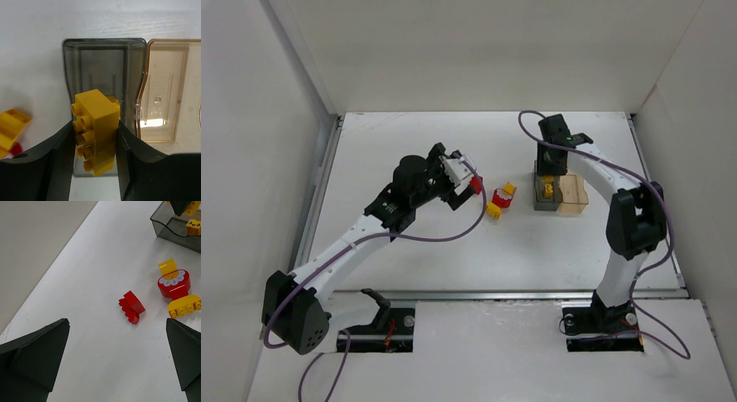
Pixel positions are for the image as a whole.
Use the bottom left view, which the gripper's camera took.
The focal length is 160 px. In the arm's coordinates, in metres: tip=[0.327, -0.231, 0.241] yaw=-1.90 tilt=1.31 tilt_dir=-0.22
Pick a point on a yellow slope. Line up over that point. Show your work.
Yellow slope: pixel (168, 266)
Spot straight below the gripper: (160, 350)
Offset right in the image ≈ 0.042 m
Offset up in the image ≈ 0.159 m
Image right, in the arm's axes = (cos(yaw), sin(yaw)) = (cos(-1.90), sin(-1.90)) = (-0.323, -0.946)
Image up, in the arm's axes = (-sin(yaw), cos(yaw)) = (0.946, -0.323)
Move = offset right × image right + offset up × image up = 0.042 × (-0.323, -0.946) + 0.159 × (0.946, -0.323) = (0.137, -0.091) m
New position = tip + move = (0.327, -0.231) + (0.137, -0.091) = (0.464, -0.322) m
Length of the move = √(0.137² + (-0.091)²) = 0.164 m
Lined up before moving (within 0.02 m)? 0.164 ≥ 0.02, so no
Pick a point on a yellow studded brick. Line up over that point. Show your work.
Yellow studded brick: pixel (185, 305)
Spot straight below the gripper: (160, 350)
Offset right in the image ≈ 0.061 m
Offset up in the image ≈ 0.071 m
Image right, in the arm's axes = (cos(yaw), sin(yaw)) = (cos(-1.90), sin(-1.90)) = (-0.323, -0.946)
Image up, in the arm's axes = (-sin(yaw), cos(yaw)) = (0.946, -0.323)
Move = offset right × image right + offset up × image up = 0.061 × (-0.323, -0.946) + 0.071 × (0.946, -0.323) = (0.047, -0.081) m
New position = tip + move = (0.327, -0.231) + (0.047, -0.081) = (0.374, -0.312) m
Length of the move = √(0.047² + (-0.081)²) = 0.094 m
Lined up before moving (within 0.02 m)? 0.094 ≥ 0.02, so no
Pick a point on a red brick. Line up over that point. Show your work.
Red brick: pixel (132, 306)
Spot straight below the gripper: (160, 350)
Offset right in the image ≈ -0.041 m
Offset up in the image ≈ 0.082 m
Image right, in the arm's axes = (cos(yaw), sin(yaw)) = (cos(-1.90), sin(-1.90)) = (-0.323, -0.946)
Image up, in the arm's axes = (-sin(yaw), cos(yaw)) = (0.946, -0.323)
Move = offset right × image right + offset up × image up = -0.041 × (-0.323, -0.946) + 0.082 × (0.946, -0.323) = (0.091, 0.012) m
New position = tip + move = (0.327, -0.231) + (0.091, 0.012) = (0.418, -0.219) m
Length of the move = √(0.091² + 0.012²) = 0.092 m
Lined up before moving (within 0.02 m)? 0.092 ≥ 0.02, so no
